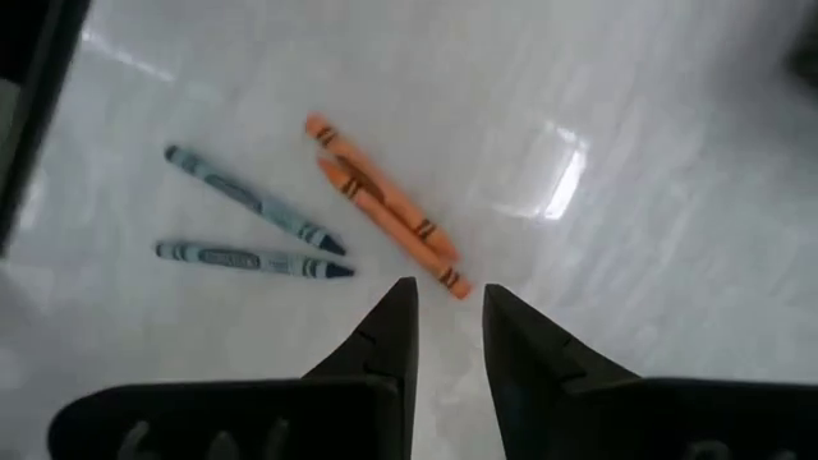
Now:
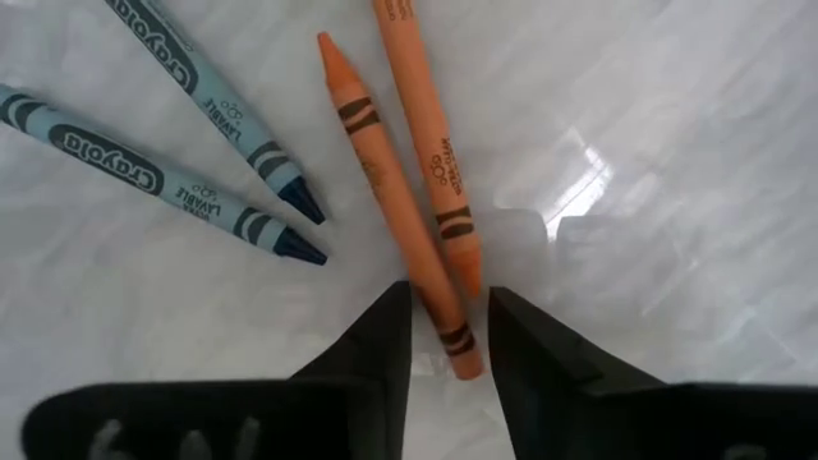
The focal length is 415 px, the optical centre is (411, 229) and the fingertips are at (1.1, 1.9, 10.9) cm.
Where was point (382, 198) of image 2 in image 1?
[381, 224]
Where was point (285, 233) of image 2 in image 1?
[329, 266]
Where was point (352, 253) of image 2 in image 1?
[367, 265]
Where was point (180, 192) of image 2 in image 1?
[270, 263]
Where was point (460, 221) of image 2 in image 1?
[428, 227]
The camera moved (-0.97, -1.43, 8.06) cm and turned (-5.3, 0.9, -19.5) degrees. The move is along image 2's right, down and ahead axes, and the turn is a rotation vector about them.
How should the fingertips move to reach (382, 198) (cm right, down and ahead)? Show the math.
Same point in image 1: (381, 224)
Lens distortion: small, but there's too little parallax to triangulate reliably
Depth by eye ≈ 9.1 cm
Right of the camera = (x - centre x) * depth / focal length = (382 - 411) * 9.1 / 415 = -0.6 cm
Down from the camera = (y - centre y) * depth / focal length = (198 - 229) * 9.1 / 415 = -0.7 cm
Offset = (right, down, depth) - fingertips = (-0.6, -0.7, 9.1) - (1.1, 1.9, 10.9) = (-1.7, -2.6, -1.8) cm
If I closed now, would that point be between the fingertips? no
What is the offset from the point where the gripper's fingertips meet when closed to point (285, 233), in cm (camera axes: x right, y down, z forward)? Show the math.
Same point in image 1: (329, 266)
Lens distortion: small
Without the rotation = (329, 266) rotated by (5.3, -0.9, 19.5) degrees = (321, 198)
Shift in x = 321 - 285 = 36 px
Pixels from centre = 321 - 411 = -90 px
Depth = (focal length * move right - pixels from centre * move ahead) / shift = (415 * (-0.97) - (-90) * 8.06) / 36 = (-402.55 - (-725.4)) / 36 = 322.85 / 36 = 9.0 cm
Right of the camera = (x - centre x) * depth / focal length = (285 - 411) * 9.0 / 415 = -2.7 cm
Down from the camera = (y - centre y) * depth / focal length = (233 - 229) * 9.0 / 415 = 0.1 cm
Offset = (right, down, depth) - fingertips = (-2.7, 0.1, 9.0) - (1.1, 1.9, 10.9) = (-3.8, -1.8, -1.9) cm
If I closed now, would that point be between the fingertips? no
